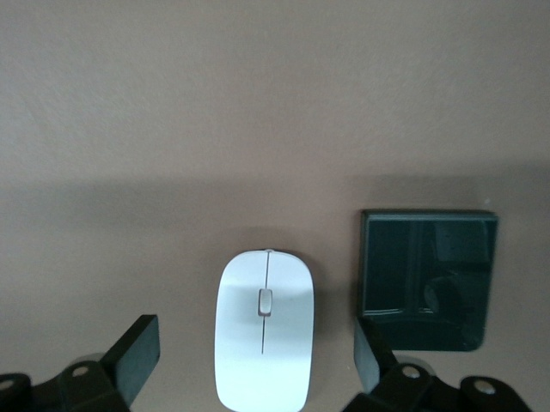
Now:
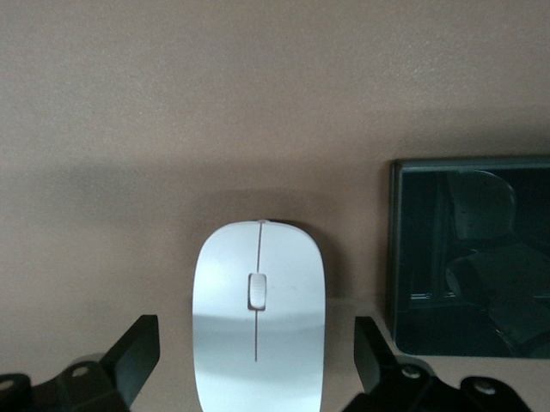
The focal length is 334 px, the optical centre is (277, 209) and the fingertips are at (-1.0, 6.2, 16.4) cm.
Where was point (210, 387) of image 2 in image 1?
[226, 372]
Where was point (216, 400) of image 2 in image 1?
[231, 382]
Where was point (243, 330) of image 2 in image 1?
[253, 330]
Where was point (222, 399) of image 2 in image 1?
[235, 382]
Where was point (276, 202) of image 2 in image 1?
[278, 236]
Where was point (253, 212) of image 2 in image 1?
[261, 243]
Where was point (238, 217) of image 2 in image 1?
[250, 246]
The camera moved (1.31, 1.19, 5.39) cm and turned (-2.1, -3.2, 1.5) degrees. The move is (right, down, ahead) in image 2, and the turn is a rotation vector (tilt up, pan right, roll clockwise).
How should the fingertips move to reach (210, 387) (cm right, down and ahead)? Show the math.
Match in image 1: (226, 372)
Lens distortion: small
Without the rotation = (226, 372) rotated by (2.1, 3.2, -1.5) degrees = (250, 357)
Shift in x = 250 - 210 = 40 px
Pixels from centre = 250 - 277 = -27 px
Depth = (focal length · move right - pixels from centre · move ahead) / shift = (334 · 1.31 - (-27) · 5.39) / 40 = (437.54 - (-145.53)) / 40 = 583.07 / 40 = 14.6 cm
Right of the camera = (x - centre x) · depth / focal length = (210 - 277) · 14.6 / 334 = -2.9 cm
Down from the camera = (y - centre y) · depth / focal length = (387 - 209) · 14.6 / 334 = 7.8 cm
Offset = (right, down, depth) - fingertips = (-2.9, 7.8, 14.6) - (-1.0, 6.2, 16.4) = (-1.9, 1.6, -1.8) cm
If I closed now, would that point be between the fingertips? maybe
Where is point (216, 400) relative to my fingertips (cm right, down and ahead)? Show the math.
Match in image 1: (231, 382)
Lens distortion: small
Without the rotation = (231, 382) rotated by (2.1, 3.2, -1.5) degrees = (255, 367)
Shift in x = 255 - 216 = 39 px
Pixels from centre = 255 - 277 = -22 px
Depth = (focal length · move right - pixels from centre · move ahead) / shift = (334 · 1.31 - (-22) · 5.39) / 39 = (437.54 - (-118.58)) / 39 = 556.12 / 39 = 14.3 cm
Right of the camera = (x - centre x) · depth / focal length = (216 - 277) · 14.3 / 334 = -2.6 cm
Down from the camera = (y - centre y) · depth / focal length = (400 - 209) · 14.3 / 334 = 8.2 cm
Offset = (right, down, depth) - fingertips = (-2.6, 8.2, 14.3) - (-1.0, 6.2, 16.4) = (-1.6, 2.0, -2.1) cm
If I closed now, would that point be between the fingertips? no
